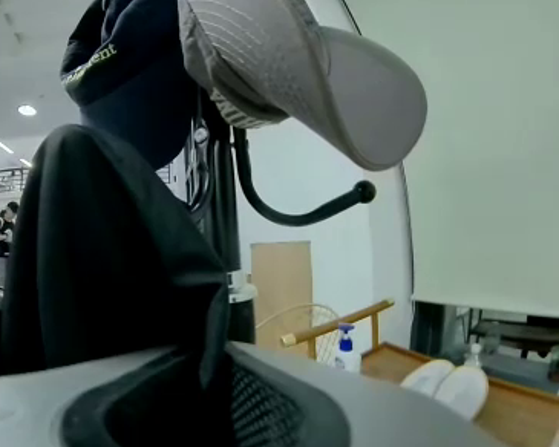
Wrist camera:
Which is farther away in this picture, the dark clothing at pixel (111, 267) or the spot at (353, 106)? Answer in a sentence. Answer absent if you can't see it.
Between the dark clothing at pixel (111, 267) and the spot at (353, 106), the one lying at greater depth is the spot at (353, 106).

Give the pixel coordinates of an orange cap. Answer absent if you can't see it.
absent

